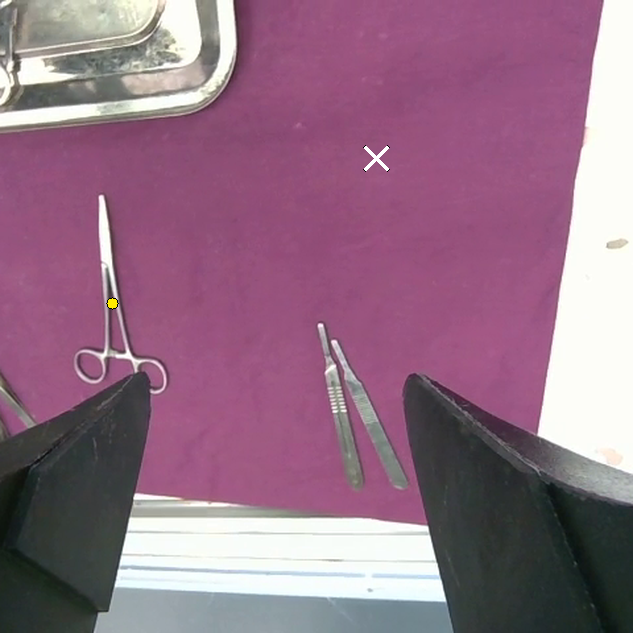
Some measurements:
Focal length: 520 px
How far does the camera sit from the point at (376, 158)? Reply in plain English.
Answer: From where the picture was taken, the point at (376, 158) is about 26.8 cm away.
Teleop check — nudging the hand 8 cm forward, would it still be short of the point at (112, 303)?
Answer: yes
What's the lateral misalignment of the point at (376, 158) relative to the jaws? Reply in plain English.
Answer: Relative to the jaws, the side-to-side position of the point at (376, 158) is 5.1 cm right.
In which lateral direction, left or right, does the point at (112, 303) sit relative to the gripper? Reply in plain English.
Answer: Measured against the claw, the point at (112, 303) lies left.
